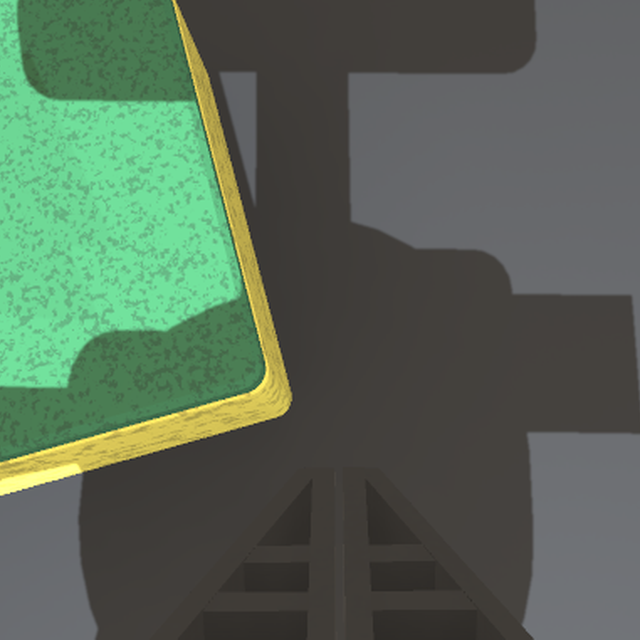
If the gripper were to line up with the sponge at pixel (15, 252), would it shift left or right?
left
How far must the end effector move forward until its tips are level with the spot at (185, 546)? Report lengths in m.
0.058
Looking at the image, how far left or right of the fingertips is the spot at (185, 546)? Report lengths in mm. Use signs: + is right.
-24
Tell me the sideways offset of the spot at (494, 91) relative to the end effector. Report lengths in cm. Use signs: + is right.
2.7
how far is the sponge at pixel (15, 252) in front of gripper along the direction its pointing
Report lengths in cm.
5.1
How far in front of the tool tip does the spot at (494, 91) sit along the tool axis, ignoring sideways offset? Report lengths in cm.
10.2
